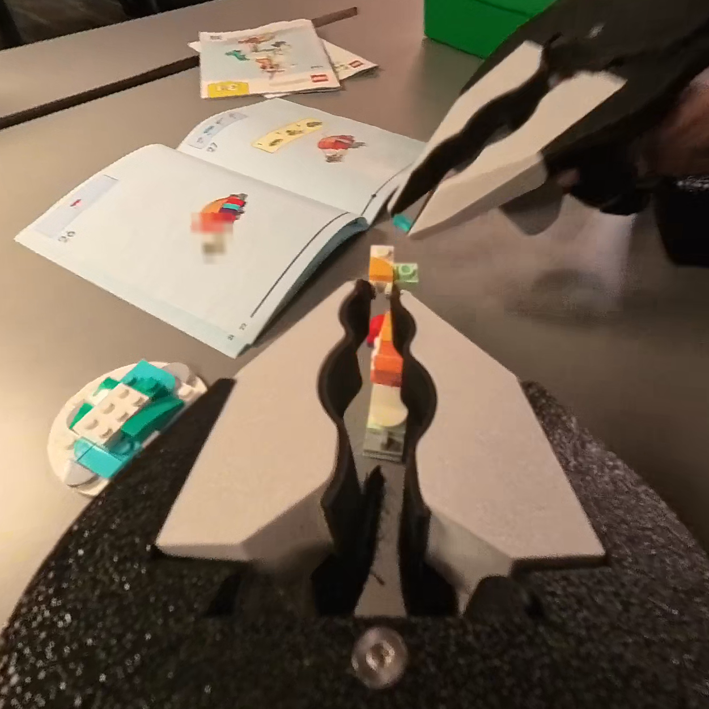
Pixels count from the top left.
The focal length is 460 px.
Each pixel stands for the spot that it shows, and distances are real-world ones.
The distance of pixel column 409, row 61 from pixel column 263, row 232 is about 35 centimetres.
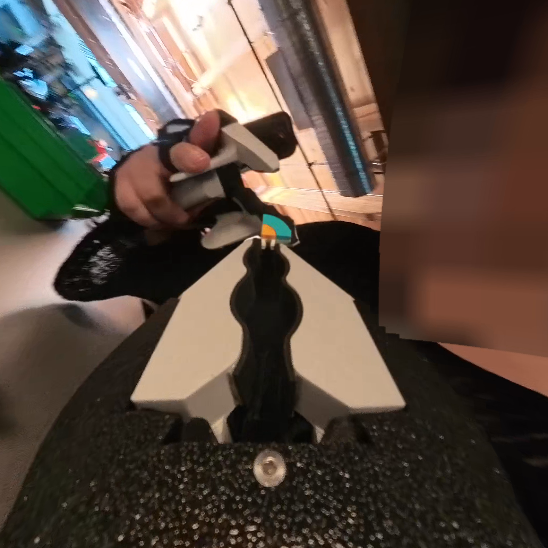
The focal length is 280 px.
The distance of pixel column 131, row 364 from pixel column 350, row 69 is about 377 centimetres.
